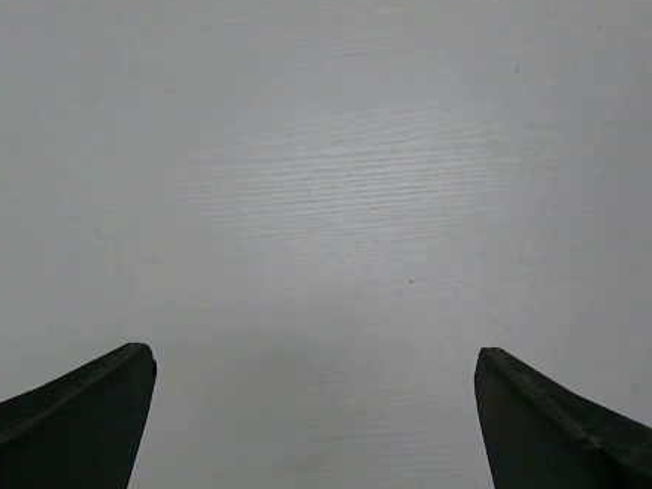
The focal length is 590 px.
Query: Tell me the distance from the viewpoint to the spot at pixel 367,12. Give it in centimeters. Leave out the unit.
Result: 43
Query: The spot at pixel 36,273 is how far from the camera, in centimeters? Leave out the unit.
Result: 40
Query: Estimate depth: the spot at pixel 549,158. Give it in centimeters. Leave out the unit.
Result: 41
Query: i need the depth for the spot at pixel 557,364
Give it in centimeters. Leave out the unit.
Result: 39
Query: Could you estimate how far the spot at pixel 208,318 is from the camera, in centimeters? Leave out the unit.
Result: 40
